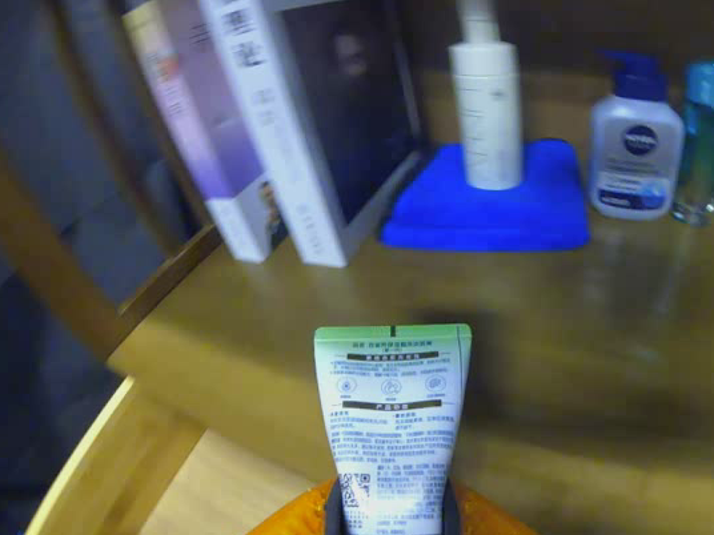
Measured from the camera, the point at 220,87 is 253 millimetres away.
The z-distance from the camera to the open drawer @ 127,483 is 275 millimetres.
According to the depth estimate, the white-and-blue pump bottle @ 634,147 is 228 millimetres from the camera.
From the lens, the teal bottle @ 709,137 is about 201 millimetres away.
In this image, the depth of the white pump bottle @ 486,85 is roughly 256 millimetres.
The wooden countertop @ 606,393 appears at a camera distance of 173 millimetres.
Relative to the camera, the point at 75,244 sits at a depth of 736 millimetres.
